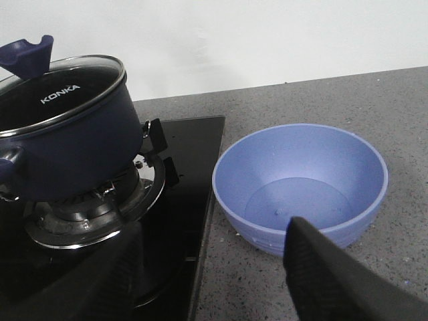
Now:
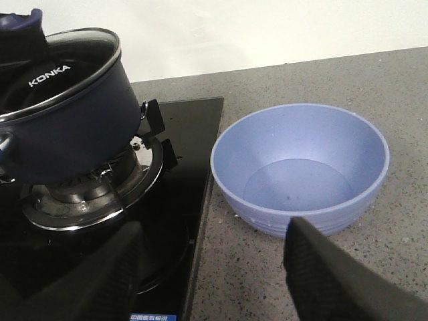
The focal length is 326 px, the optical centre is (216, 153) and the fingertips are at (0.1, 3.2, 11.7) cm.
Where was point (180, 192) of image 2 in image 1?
[181, 210]
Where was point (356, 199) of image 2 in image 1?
[357, 219]
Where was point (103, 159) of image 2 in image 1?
[106, 176]
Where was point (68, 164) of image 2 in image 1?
[72, 182]
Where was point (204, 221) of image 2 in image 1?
[206, 239]
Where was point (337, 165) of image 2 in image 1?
[337, 184]
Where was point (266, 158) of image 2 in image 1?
[267, 176]
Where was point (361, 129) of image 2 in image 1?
[359, 149]
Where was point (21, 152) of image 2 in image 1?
[29, 167]
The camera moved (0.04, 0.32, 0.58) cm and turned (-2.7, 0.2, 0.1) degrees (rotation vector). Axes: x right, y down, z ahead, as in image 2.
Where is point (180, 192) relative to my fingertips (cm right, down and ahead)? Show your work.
Same point in image 1: (181, 210)
Lens distortion: small
With the camera's turn undone = (181, 210) rotated by (2.7, -0.2, -0.1) degrees = (180, 194)
Parallax in y = 194 - 192 = 2 px, too small to triangulate
Estimated depth ≈ 37.2 cm
Right of the camera = (x - centre x) · depth / focal length = (180 - 216) · 37.2 / 326 = -4.1 cm
Down from the camera = (y - centre y) · depth / focal length = (192 - 153) · 37.2 / 326 = 4.5 cm
From the fingertips = (right, down, depth) - fingertips = (-4.1, 4.5, 37.2) - (0.1, 3.2, 11.7) = (-4.2, 1.3, 25.5) cm
Between the fingers? no
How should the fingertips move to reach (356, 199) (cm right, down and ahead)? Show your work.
Same point in image 1: (357, 219)
Lens distortion: small
With the camera's turn undone = (357, 219) rotated by (2.7, -0.2, -0.1) degrees = (355, 203)
Parallax in y = 203 - 199 = 4 px, too small to triangulate
Estimated depth ≈ 23.2 cm
Right of the camera = (x - centre x) · depth / focal length = (356 - 216) · 23.2 / 326 = 10.0 cm
Down from the camera = (y - centre y) · depth / focal length = (199 - 153) · 23.2 / 326 = 3.3 cm
From the fingertips = (right, down, depth) - fingertips = (10.0, 3.3, 23.2) - (0.1, 3.2, 11.7) = (9.9, 0.1, 11.5) cm
Between the fingers? no
